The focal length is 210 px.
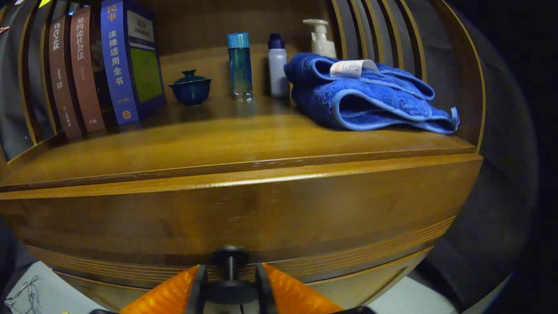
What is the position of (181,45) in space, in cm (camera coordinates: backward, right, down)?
(-36.2, -18.5, -28.1)

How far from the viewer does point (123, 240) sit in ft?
0.32

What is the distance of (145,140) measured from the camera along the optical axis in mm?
161

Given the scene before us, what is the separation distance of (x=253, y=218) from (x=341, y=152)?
69 millimetres

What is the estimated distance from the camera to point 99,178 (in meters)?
0.10

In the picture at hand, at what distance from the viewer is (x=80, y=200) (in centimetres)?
8.3

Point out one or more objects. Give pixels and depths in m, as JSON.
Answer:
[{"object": "drawer", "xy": [227, 218], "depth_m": 0.104}]

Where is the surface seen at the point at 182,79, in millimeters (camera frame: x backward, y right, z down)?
(-316, -154, -157)

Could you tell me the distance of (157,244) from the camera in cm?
10.2

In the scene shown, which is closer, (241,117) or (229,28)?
(241,117)

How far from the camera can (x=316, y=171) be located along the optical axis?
0.11 m

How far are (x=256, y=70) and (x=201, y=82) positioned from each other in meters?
0.16

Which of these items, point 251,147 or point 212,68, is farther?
point 212,68

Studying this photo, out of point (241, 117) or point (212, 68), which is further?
point (212, 68)

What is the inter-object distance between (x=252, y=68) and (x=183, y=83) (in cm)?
17.8

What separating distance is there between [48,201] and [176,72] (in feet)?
1.30

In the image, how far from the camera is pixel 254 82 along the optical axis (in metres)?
0.43

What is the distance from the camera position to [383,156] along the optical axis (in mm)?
132
